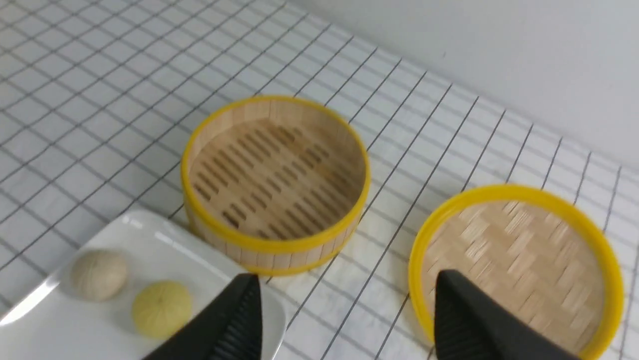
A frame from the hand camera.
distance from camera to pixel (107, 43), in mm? Approx. 736 mm
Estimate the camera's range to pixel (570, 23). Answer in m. Approx. 0.618 m
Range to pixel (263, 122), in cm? Approx. 62.3 cm
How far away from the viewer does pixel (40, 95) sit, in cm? Approx. 64.7 cm
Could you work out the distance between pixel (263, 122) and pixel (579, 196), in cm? Approx. 46.3 cm
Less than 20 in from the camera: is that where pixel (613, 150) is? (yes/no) No
